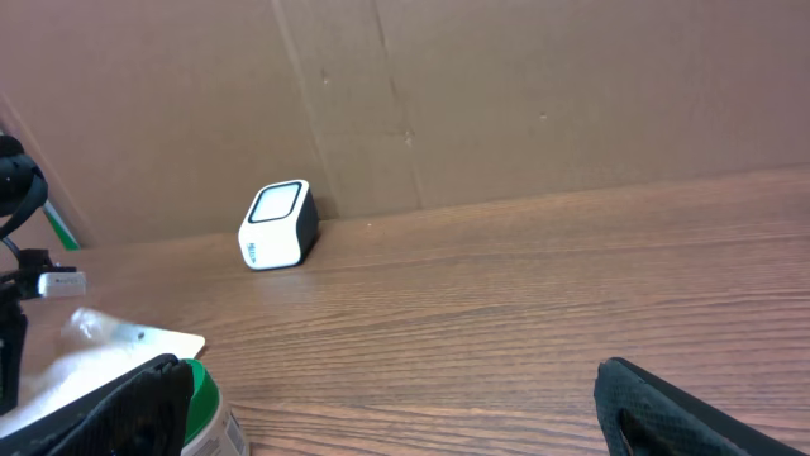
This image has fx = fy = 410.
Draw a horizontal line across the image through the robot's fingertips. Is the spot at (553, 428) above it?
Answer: No.
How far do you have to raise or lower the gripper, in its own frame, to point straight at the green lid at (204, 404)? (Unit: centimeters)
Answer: The TCP, moving up or down in the end effector's frame to center on the green lid at (204, 404), needs to go 14.2cm down.
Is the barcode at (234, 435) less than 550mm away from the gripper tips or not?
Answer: yes
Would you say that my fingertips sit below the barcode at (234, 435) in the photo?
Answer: No.
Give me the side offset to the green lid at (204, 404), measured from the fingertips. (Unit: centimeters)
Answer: With respect to the gripper tips, the lateral displacement of the green lid at (204, 404) is 12.8cm left.
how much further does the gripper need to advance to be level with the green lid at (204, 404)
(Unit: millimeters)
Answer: To be level with the green lid at (204, 404), the gripper must still advance 118mm.
